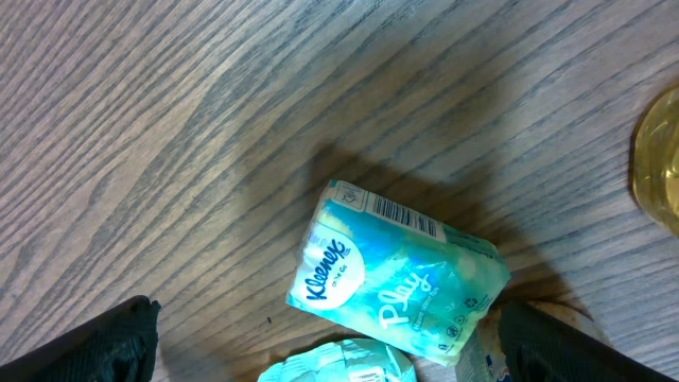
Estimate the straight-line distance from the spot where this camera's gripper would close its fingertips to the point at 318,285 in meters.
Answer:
0.041

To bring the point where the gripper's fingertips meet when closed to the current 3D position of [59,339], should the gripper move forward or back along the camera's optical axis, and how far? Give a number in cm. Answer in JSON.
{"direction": "back", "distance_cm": 2.6}

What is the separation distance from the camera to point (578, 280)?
0.481 feet

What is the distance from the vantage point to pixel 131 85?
14.4cm

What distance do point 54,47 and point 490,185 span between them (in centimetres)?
18.9

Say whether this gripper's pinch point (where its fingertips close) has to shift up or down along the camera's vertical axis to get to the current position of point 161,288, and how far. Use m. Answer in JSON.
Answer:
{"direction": "down", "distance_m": 0.019}

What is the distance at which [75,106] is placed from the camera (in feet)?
0.499

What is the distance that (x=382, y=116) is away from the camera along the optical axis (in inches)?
5.24

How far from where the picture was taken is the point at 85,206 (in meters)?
0.173

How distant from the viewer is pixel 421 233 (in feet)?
0.418

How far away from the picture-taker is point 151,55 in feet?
0.453

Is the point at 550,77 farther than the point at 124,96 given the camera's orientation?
No

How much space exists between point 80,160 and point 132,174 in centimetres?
2.7

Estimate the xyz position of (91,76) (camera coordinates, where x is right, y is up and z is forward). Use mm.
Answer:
(-104, 48, 145)

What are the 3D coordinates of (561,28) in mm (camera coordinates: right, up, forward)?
(75, 54, 113)

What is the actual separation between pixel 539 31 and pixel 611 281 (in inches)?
4.27

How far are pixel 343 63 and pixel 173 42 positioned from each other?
2.68 inches

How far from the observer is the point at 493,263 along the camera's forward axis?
12.7 centimetres

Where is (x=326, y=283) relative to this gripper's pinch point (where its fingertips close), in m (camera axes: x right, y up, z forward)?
(-0.004, -0.002, 0.039)

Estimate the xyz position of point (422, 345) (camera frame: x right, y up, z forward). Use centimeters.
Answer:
(3.5, -6.2, 13.7)

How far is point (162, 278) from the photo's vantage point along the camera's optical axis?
18.4 cm

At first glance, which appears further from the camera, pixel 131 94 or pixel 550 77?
pixel 131 94

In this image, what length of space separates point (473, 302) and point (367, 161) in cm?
6.7

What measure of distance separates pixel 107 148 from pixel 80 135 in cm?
1.4
